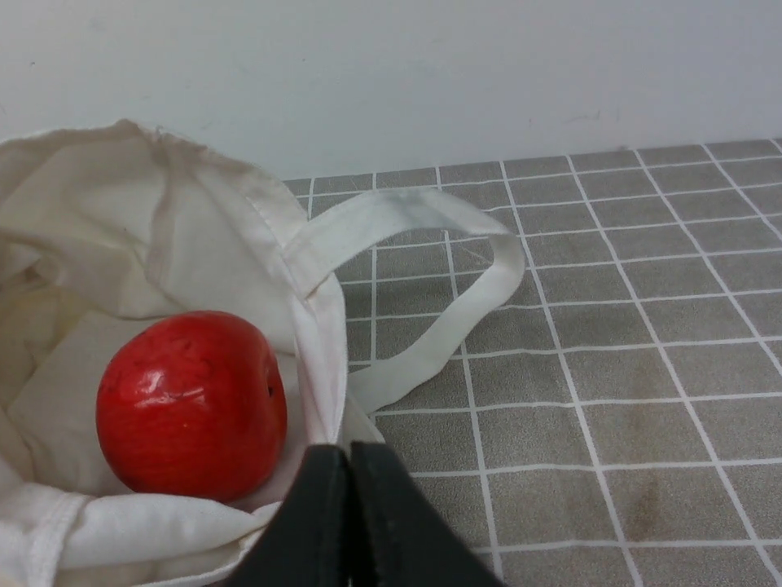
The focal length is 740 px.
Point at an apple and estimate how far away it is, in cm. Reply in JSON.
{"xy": [191, 402], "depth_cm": 28.4}
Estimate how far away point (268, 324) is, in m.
0.38
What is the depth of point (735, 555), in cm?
29.1
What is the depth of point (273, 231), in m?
0.34
